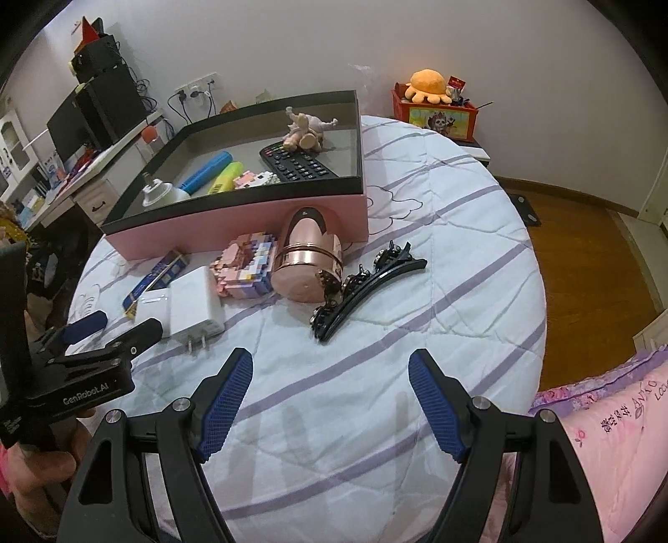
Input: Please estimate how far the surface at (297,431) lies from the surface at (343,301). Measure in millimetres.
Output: 84 mm
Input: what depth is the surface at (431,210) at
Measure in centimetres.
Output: 21 cm
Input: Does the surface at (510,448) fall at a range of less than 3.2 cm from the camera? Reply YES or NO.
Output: NO
